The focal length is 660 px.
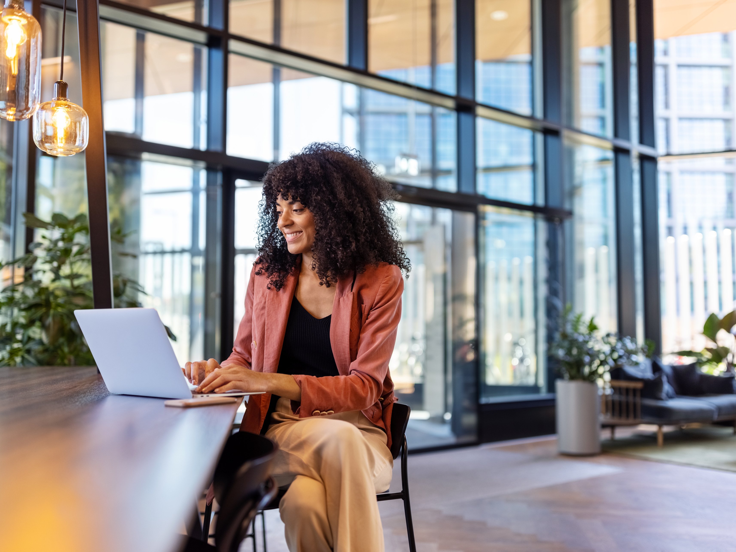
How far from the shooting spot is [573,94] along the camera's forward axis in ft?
22.6

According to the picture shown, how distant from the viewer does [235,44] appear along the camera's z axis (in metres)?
4.68

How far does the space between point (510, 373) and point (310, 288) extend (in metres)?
4.41

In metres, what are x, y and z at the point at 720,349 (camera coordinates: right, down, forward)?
(3.69, 0.77, 6.91)

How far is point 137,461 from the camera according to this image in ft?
2.74

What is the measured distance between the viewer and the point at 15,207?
3806 millimetres

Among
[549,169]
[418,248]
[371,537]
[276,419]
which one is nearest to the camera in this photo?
[371,537]

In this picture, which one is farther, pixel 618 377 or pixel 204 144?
pixel 618 377

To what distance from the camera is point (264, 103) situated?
4807mm

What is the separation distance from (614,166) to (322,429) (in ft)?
22.0

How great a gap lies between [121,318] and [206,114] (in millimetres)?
3374

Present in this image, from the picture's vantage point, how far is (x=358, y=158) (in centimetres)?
215

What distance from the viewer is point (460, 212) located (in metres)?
5.74

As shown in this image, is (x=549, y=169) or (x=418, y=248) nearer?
(x=418, y=248)

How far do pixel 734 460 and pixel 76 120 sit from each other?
5.20 metres

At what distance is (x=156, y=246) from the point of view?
4243 mm

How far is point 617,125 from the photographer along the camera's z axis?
7323mm

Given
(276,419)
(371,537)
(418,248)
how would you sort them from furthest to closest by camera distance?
(418,248)
(276,419)
(371,537)

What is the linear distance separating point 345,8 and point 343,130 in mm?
1046

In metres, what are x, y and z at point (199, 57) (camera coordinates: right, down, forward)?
(-1.17, -1.52, 4.56)

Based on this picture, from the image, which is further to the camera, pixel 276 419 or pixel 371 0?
pixel 371 0

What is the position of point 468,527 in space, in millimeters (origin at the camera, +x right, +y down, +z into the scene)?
(496, 1242, 3258)

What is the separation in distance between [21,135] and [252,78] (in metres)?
1.64
